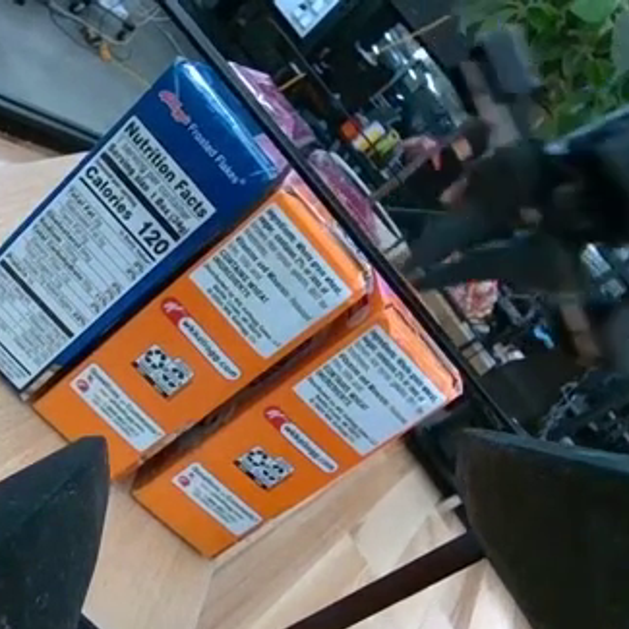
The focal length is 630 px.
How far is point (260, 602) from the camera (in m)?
0.356
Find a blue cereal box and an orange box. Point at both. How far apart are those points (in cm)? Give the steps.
Blue cereal box: at (177, 173), depth ≈ 17.5 cm
Orange box: at (277, 281), depth ≈ 18.4 cm
Offset across the image ≈ 4.1 cm
Depth offset = 18.4 − 17.5 = 0.9 cm
Straight-line distance = √(offset across the image² + depth offset²) = √(4.1² + 0.9²) = 4.2 cm
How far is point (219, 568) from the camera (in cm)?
34.3
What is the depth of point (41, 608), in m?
0.081
